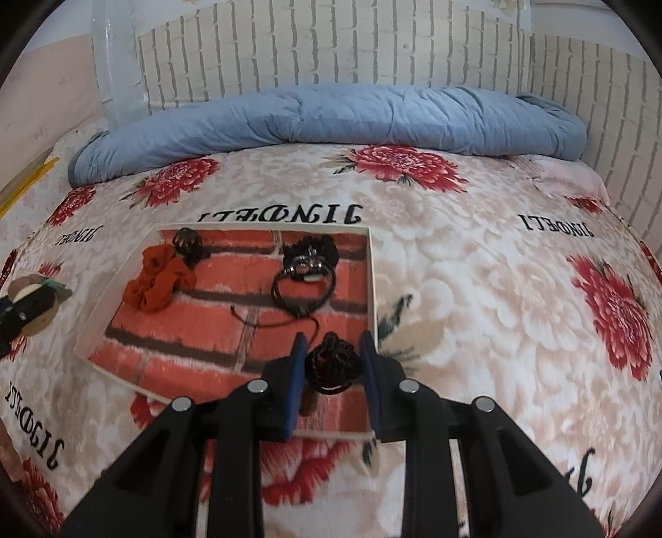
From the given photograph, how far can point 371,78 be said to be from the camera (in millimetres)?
811

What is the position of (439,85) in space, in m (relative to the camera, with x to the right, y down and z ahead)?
(0.458, -0.798, 0.803)

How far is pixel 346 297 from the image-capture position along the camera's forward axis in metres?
0.273

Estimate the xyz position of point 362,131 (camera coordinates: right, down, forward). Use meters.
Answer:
(0.078, -0.363, 0.590)

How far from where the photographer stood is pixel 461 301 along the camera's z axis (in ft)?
0.852

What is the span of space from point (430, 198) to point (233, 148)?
1.792ft

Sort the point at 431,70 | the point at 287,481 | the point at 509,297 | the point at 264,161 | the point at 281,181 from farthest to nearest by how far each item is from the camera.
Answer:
the point at 431,70 → the point at 264,161 → the point at 281,181 → the point at 509,297 → the point at 287,481

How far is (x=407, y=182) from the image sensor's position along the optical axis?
449 mm

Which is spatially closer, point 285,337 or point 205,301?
point 285,337

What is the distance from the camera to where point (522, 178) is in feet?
1.728

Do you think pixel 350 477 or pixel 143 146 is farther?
pixel 143 146

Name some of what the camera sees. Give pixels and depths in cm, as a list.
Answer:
- floral blanket (476, 290): 26.8 cm

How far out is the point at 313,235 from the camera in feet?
1.054

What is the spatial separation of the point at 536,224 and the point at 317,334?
0.459m

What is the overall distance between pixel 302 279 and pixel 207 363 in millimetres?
138

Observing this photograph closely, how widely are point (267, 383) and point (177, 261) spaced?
272mm

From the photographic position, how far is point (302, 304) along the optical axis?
0.265 metres

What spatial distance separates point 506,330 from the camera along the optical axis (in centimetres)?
22.8
